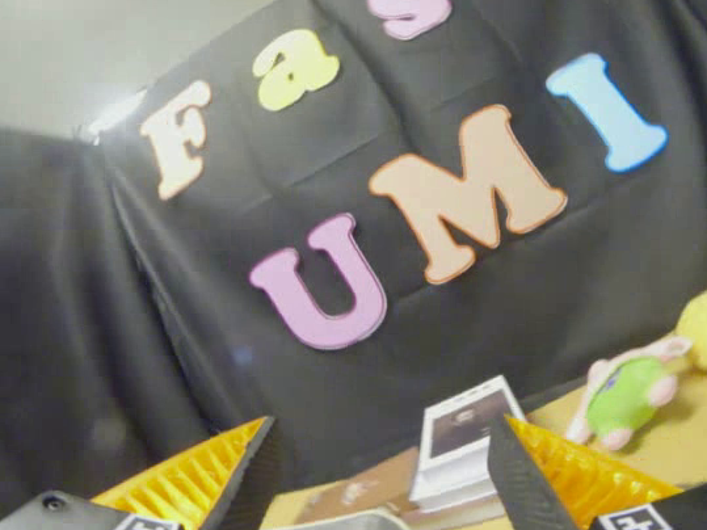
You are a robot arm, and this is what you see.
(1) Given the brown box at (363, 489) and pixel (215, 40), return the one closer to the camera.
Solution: brown box at (363, 489)
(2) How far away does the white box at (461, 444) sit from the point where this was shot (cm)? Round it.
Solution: 54
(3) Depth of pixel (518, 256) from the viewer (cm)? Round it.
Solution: 87
